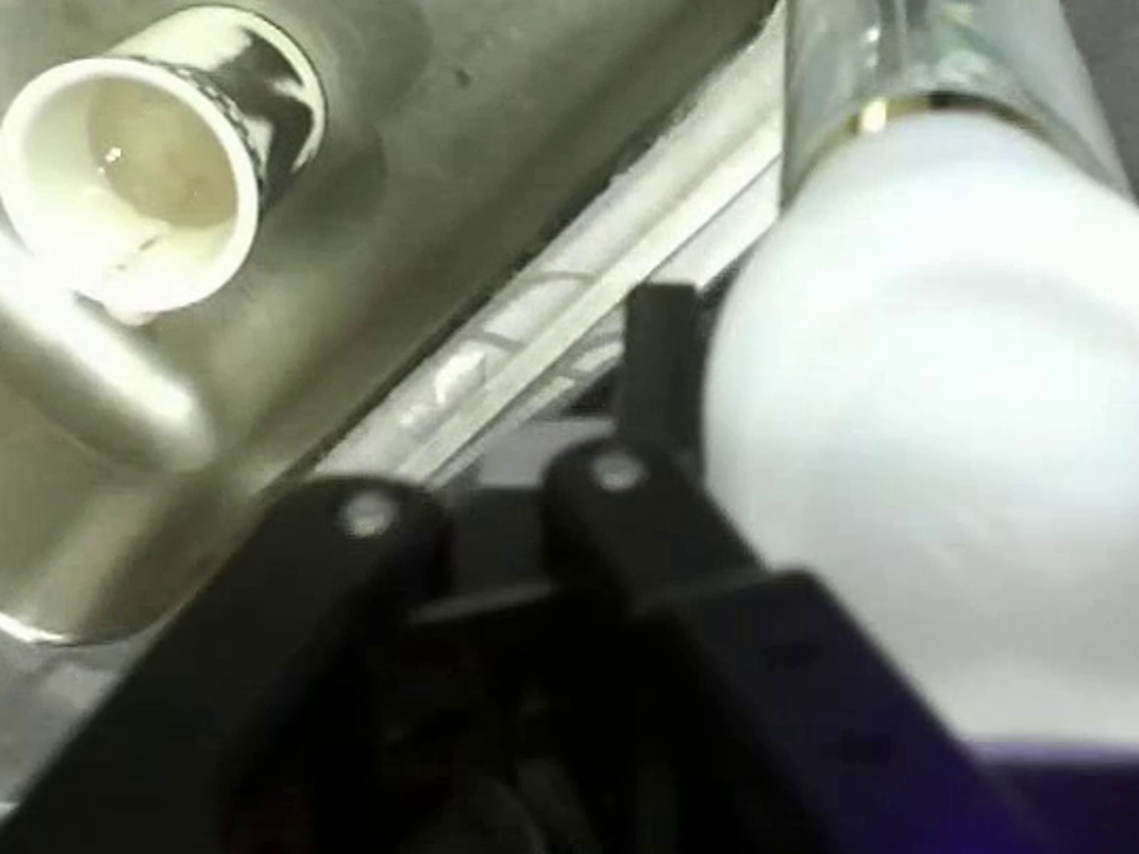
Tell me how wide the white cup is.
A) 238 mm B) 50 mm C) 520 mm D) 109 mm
D)
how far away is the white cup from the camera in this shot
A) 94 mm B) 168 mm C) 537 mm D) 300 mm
C)
